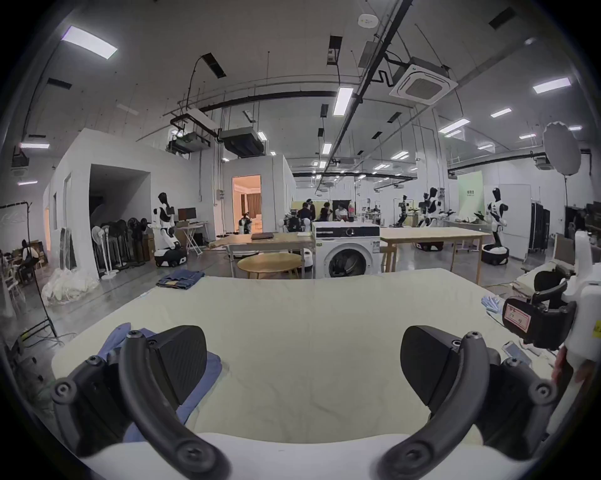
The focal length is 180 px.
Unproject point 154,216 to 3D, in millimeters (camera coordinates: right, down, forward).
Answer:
(-2960, -494, 2799)

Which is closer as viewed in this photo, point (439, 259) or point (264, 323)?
point (264, 323)

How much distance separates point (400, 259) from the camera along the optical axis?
10.680ft

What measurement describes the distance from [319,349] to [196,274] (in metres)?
0.94

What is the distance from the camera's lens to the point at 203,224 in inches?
209.51

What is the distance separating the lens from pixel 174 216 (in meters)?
4.52

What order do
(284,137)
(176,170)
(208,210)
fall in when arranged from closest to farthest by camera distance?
(176,170)
(208,210)
(284,137)

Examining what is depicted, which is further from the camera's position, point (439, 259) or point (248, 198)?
point (248, 198)

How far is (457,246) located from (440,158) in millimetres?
3651

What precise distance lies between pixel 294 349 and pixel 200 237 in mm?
5583

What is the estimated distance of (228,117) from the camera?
5229 millimetres

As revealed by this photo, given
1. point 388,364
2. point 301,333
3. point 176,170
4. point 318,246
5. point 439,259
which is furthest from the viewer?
point 176,170

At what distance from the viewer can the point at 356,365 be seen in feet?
1.30

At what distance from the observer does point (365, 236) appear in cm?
146.9

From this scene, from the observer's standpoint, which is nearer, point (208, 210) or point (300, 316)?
point (300, 316)

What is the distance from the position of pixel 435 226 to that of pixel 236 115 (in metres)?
7.83

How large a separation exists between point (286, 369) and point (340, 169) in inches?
325.51

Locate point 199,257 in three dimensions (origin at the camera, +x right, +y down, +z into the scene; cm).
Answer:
(-241.5, 41.3, 382.5)

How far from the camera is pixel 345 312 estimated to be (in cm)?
67.8

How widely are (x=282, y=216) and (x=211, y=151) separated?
11.454 feet

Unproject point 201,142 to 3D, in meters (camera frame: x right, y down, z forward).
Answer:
(-3.097, -3.076, 4.455)

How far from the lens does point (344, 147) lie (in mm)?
7511

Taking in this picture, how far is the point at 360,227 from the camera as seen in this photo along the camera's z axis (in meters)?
1.46
